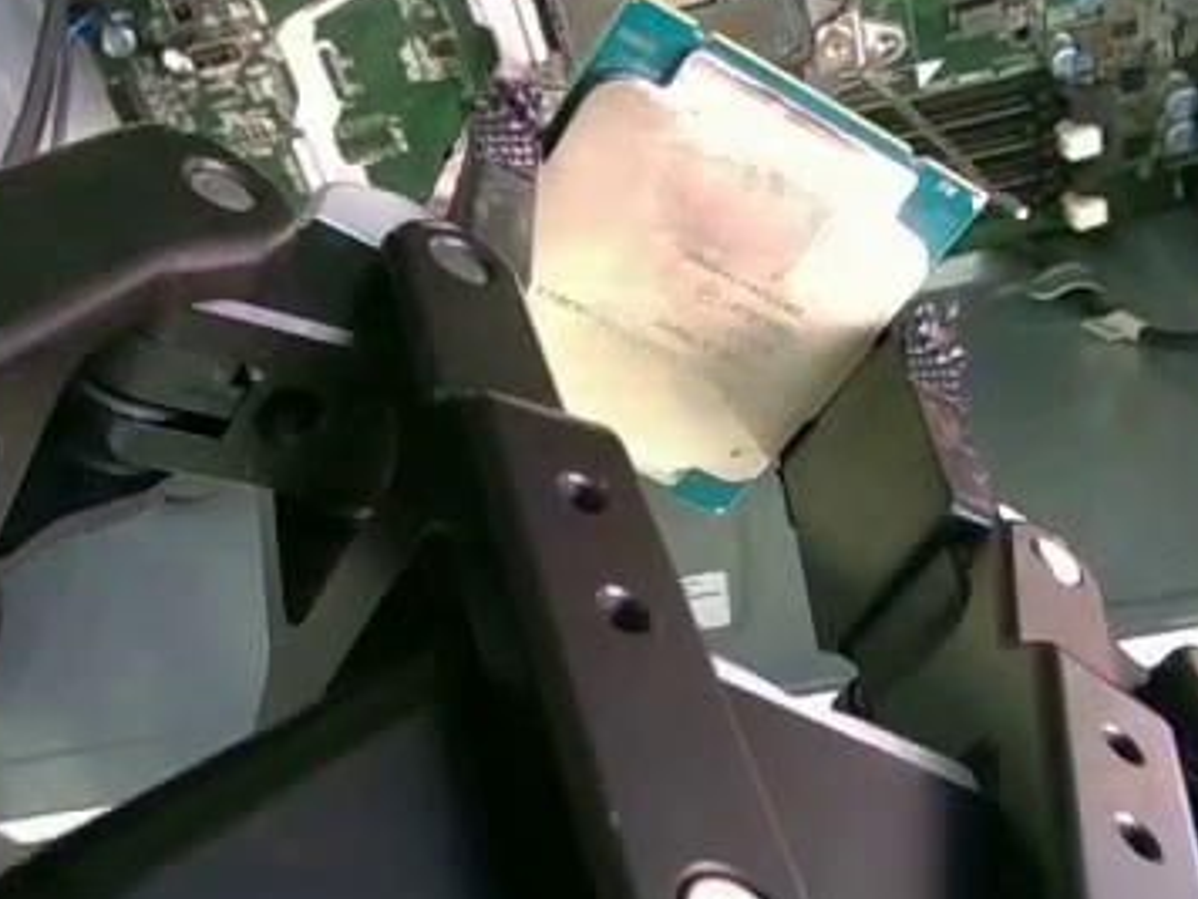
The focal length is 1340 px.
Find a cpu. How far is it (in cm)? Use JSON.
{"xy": [735, 260], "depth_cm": 14.1}
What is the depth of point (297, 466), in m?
0.11
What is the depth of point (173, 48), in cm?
32.7
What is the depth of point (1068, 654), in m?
0.10
